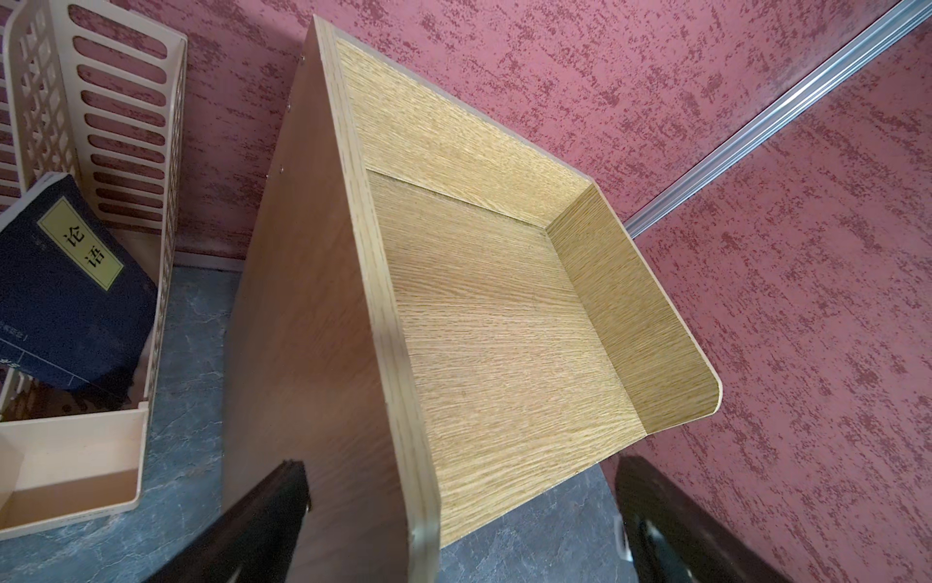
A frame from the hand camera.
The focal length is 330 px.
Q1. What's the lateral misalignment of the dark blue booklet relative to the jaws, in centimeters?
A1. The side-to-side move that centers the gripper on the dark blue booklet is 34.6 cm left.

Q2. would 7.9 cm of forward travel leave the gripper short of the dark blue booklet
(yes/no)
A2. Yes.

